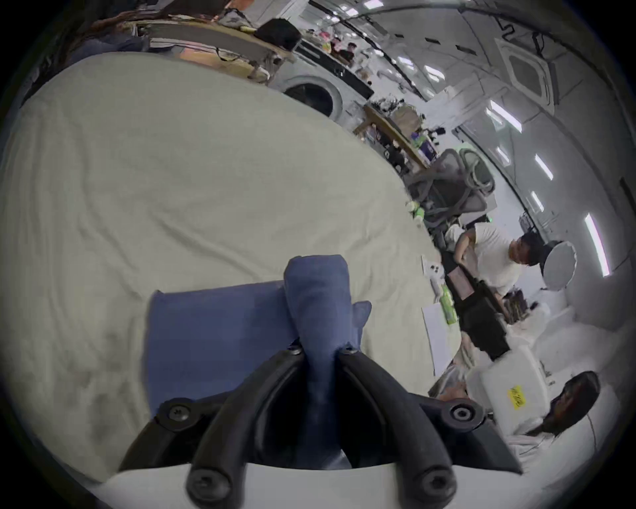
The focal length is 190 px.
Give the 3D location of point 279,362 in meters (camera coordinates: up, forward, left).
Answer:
(-0.050, 0.078, 0.018)

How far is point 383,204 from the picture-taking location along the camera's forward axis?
610 mm

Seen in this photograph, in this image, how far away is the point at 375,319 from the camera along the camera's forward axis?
33.4 cm

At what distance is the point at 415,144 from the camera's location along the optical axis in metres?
1.34

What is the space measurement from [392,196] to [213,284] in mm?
740

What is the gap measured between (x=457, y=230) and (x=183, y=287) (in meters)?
2.21

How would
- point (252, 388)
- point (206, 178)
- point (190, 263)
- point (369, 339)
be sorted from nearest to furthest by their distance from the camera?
point (252, 388)
point (190, 263)
point (206, 178)
point (369, 339)

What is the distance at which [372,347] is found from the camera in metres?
0.30

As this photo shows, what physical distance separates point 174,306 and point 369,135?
496.3 cm

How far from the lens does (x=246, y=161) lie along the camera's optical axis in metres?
0.30

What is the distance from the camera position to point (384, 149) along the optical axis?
4036 mm

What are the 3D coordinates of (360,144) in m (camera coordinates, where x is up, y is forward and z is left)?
(0.577, 0.859, -0.219)

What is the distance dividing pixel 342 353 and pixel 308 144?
539 millimetres

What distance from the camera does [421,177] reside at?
1214 mm

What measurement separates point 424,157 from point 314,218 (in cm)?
191.2

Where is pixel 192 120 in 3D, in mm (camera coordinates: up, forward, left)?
(269, 257, 250)

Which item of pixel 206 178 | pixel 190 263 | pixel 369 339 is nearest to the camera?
pixel 190 263

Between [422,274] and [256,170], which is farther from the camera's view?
[422,274]

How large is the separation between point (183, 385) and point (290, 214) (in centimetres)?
28.3

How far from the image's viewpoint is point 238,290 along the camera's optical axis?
20.0 centimetres

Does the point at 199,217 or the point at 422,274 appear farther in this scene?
the point at 422,274

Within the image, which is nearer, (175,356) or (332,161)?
(175,356)

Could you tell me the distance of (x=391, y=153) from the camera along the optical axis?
142.06 inches
